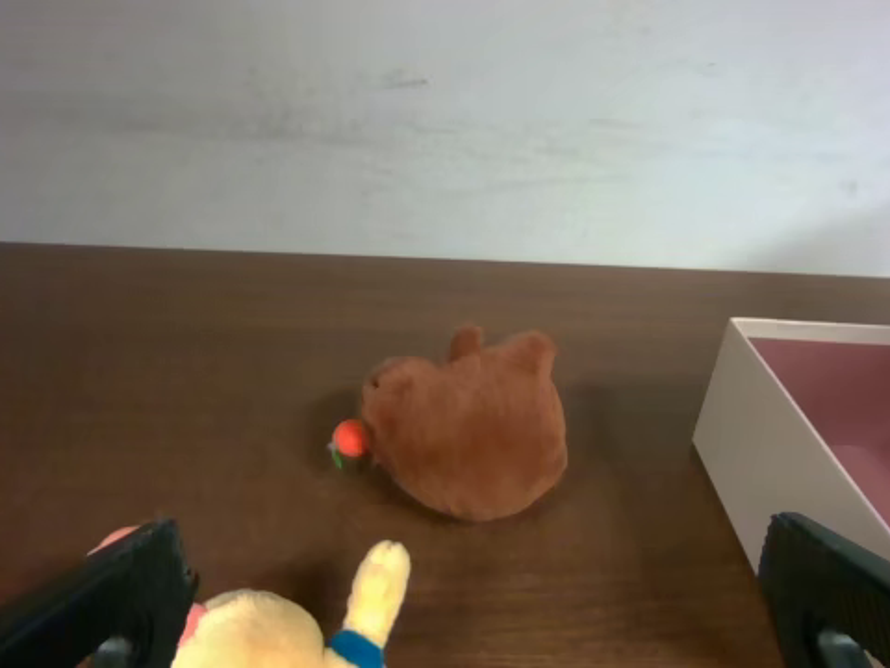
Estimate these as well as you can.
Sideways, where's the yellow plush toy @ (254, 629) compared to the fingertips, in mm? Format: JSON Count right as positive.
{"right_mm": -74}
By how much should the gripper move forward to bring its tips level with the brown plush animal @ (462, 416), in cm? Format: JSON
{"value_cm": 18}
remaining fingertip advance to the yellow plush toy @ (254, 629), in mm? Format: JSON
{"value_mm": 64}
